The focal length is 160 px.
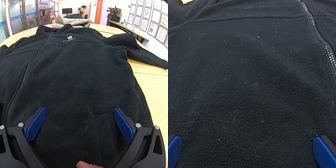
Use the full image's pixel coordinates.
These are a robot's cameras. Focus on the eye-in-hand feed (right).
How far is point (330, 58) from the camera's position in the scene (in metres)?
0.173

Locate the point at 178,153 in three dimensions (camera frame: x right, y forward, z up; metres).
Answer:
(-0.054, 0.099, -0.050)

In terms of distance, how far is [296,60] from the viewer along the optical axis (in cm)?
17.3

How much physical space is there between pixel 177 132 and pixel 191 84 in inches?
2.14

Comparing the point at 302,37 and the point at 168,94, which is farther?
the point at 302,37

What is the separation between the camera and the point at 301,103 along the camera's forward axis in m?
0.132

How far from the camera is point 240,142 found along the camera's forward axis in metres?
0.110

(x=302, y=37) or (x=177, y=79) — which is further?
(x=302, y=37)

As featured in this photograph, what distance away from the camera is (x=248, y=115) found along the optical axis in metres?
0.126

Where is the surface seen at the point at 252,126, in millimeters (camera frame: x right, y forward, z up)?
(1, 119, -33)

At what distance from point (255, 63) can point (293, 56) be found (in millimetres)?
46

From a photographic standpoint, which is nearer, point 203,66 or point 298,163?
point 298,163

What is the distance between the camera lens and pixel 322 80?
150mm

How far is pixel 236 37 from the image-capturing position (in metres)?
0.211

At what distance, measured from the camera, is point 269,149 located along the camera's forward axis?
0.344ft

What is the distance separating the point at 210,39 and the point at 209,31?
2.4 centimetres

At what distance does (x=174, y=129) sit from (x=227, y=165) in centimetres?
5.5
